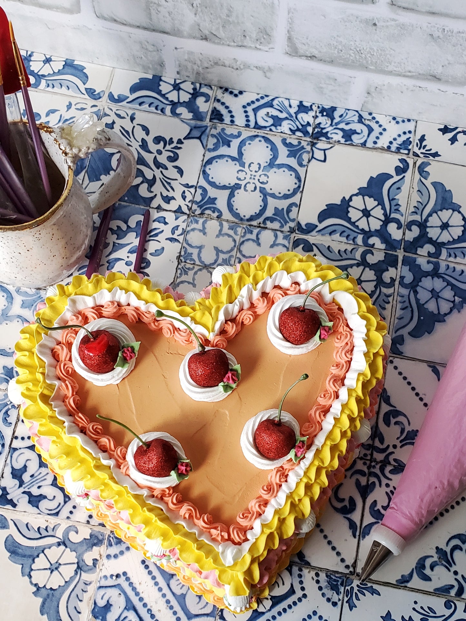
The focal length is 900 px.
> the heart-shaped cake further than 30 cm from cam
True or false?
True
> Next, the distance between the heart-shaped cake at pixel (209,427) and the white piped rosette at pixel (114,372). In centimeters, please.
6.7 cm
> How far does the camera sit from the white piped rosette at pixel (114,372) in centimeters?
54.5 cm
